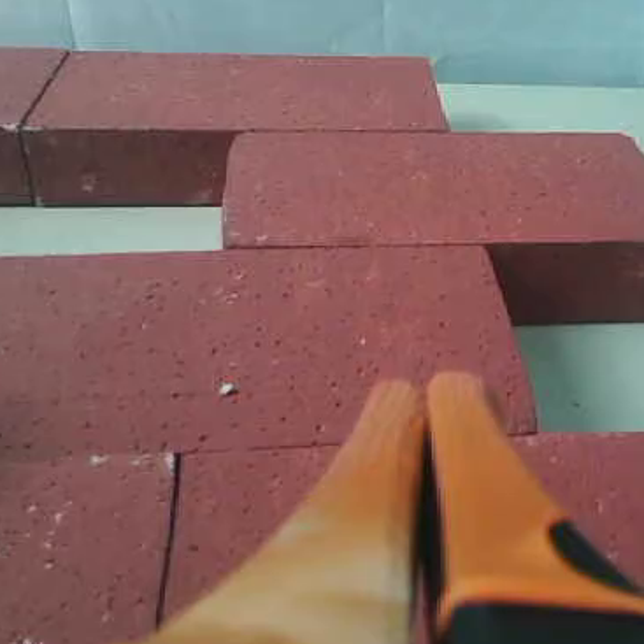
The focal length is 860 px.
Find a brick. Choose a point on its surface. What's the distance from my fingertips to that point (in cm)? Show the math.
Where the fingertips would meet: at (431, 441), depth ≈ 12.0 cm
Brick: at (130, 127), depth ≈ 48.1 cm
Ahead = object depth − fingertip depth = 48.1 − 12.0 = 36.1 cm
Right of the fingertips ≈ -16.8 cm
Down from the fingertips ≈ -7.9 cm
Total distance = √(ahead² + right² + down²) = √(36.1² + (-16.8)² + (-7.9)²) = 40.6 cm
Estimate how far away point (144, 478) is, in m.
0.279
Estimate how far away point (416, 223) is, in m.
0.418
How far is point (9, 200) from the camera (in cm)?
49.1
